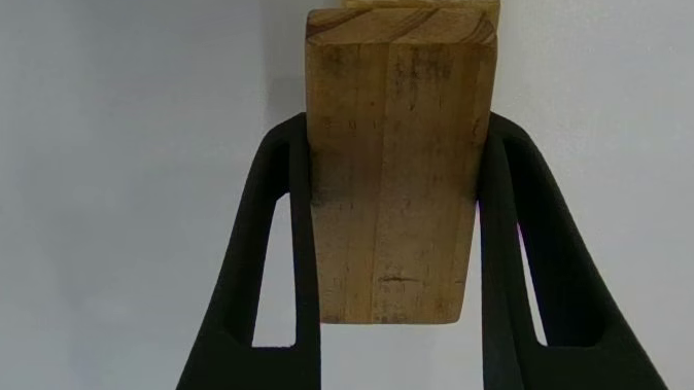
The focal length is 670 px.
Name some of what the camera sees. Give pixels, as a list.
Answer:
- rectangular building blocks (393,182)

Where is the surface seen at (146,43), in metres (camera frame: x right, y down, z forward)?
(-0.060, -0.045, 0.194)

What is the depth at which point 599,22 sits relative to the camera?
0.653ft

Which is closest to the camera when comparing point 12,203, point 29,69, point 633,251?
point 29,69

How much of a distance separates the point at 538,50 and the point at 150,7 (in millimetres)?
116

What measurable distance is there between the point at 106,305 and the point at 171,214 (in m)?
0.049

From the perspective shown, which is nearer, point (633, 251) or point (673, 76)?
point (673, 76)

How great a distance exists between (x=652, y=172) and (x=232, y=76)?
0.145 m

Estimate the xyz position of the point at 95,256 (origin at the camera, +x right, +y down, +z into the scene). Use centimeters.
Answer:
(-9.0, 2.2, 23.5)

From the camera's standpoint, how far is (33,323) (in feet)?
0.814

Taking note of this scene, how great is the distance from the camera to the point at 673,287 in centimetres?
26.1

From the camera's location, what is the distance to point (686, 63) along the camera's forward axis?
0.684ft

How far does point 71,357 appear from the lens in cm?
25.8

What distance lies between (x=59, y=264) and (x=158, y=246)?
0.037 meters

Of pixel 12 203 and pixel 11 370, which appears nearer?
pixel 12 203

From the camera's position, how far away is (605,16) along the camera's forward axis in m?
0.198

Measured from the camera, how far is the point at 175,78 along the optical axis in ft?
0.659

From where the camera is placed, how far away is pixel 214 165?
21.8cm
